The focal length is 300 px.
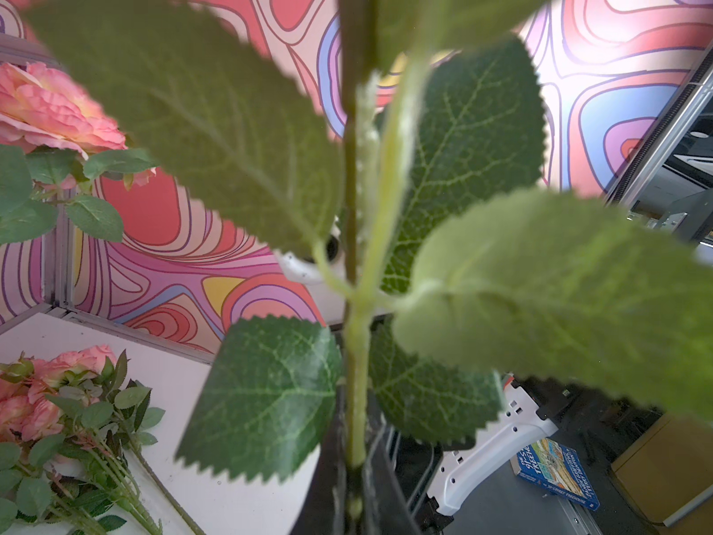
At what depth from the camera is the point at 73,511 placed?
0.37 metres

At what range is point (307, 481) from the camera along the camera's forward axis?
527 mm

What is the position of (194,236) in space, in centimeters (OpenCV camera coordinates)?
(-34.9, -6.2, 63.4)

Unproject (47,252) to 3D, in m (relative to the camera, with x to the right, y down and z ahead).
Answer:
(-0.651, -0.030, 0.612)

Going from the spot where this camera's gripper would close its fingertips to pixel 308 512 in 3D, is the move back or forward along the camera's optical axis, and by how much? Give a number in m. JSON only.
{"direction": "back", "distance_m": 0.034}

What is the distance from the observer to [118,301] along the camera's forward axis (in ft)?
2.27

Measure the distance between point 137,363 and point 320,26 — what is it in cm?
66.5

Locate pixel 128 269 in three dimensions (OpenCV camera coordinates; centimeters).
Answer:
(-51.5, 0.5, 66.3)

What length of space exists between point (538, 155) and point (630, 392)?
48 mm

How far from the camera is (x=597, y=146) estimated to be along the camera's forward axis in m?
0.57

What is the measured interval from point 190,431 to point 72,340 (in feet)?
2.38

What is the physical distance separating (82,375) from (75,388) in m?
0.02

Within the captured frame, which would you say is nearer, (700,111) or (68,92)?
(68,92)

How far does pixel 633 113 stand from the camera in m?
0.55

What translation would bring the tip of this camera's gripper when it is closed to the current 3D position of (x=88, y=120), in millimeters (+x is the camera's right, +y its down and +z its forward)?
(-161, -133, 80)

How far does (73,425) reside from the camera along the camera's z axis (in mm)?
398

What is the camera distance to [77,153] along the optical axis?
182 millimetres

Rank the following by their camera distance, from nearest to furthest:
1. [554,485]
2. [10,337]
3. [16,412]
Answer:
[16,412], [10,337], [554,485]

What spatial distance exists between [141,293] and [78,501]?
409 mm

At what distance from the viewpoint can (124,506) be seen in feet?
1.30

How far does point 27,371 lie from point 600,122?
0.99 m

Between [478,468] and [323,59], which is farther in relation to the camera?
[323,59]

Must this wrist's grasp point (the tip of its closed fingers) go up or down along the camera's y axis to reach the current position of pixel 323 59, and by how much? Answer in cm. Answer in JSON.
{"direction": "up", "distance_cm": 37.6}

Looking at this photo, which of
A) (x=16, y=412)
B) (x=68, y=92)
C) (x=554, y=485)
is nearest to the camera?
(x=68, y=92)

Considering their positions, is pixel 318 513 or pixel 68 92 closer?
pixel 318 513

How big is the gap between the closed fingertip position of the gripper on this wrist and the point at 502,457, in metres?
0.43

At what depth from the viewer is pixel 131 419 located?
0.46m
